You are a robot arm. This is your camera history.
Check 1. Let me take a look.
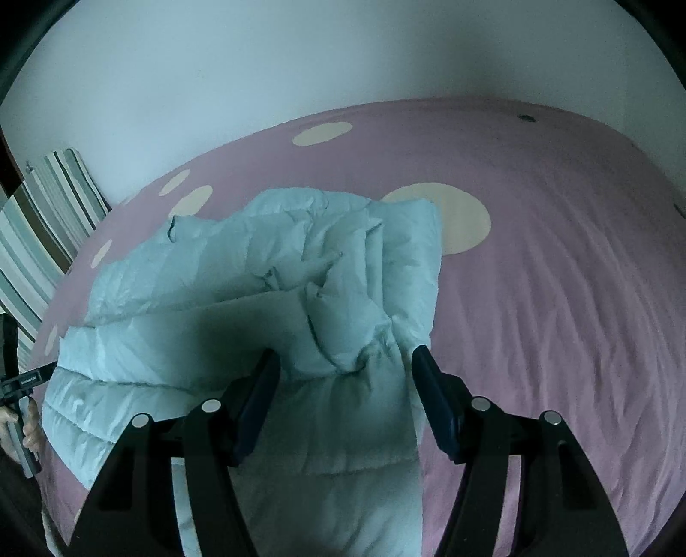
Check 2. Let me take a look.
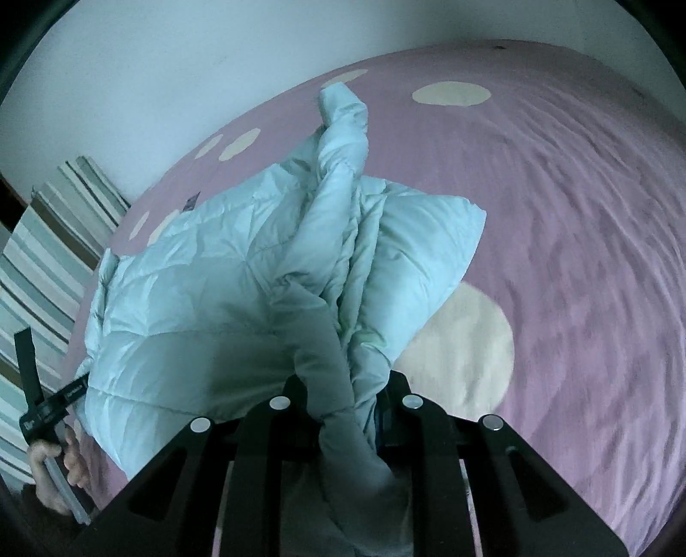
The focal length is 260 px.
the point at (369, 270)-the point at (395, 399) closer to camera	The point at (395, 399)
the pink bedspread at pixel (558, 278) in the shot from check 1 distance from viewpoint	13.5 cm
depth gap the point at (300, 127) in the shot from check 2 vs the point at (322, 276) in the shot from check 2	21.8 cm
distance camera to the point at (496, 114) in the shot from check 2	19.1 cm
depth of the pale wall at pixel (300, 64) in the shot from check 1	40.2 cm
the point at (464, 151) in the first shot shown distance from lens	24.5 cm
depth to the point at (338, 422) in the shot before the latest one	11.5 cm
